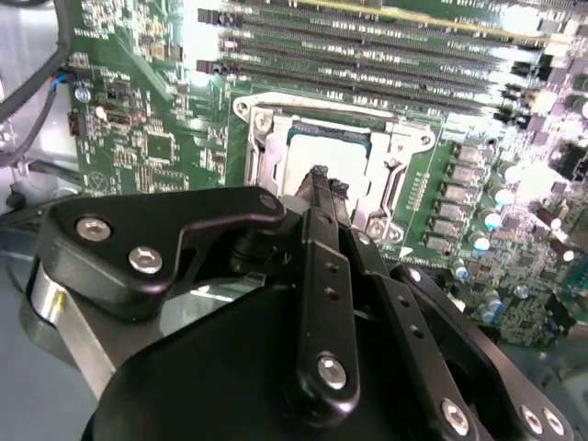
If I'm looking through this camera, how far away is the spot at <452, 140>? In mm, please. Roughly is fine. Answer: 181 mm
Give me the range from the camera to the spot at <586, 233>. In mm, please. Roughly is fine. Answer: 188 mm
Taking 300 mm as the threshold, is the spot at <229, 51> beyond it from the camera? Answer: nope
camera to the spot at <44, 282> distance pls
In mm, please. Roughly is fine. Answer: 72 mm
the spot at <118, 316> further than 40 mm from cam Answer: yep
Find the distance between the spot at <176, 348> and the camera. In mm, please. Roughly is fine. Answer: 62 mm
What's the camera's distance to the spot at <213, 343>? In mm, please. Roughly is fine. Answer: 67 mm
I'd like to know the distance between the spot at <213, 343> and the spot at <586, 233>. In mm, please. Roughly is fine. Answer: 208 mm
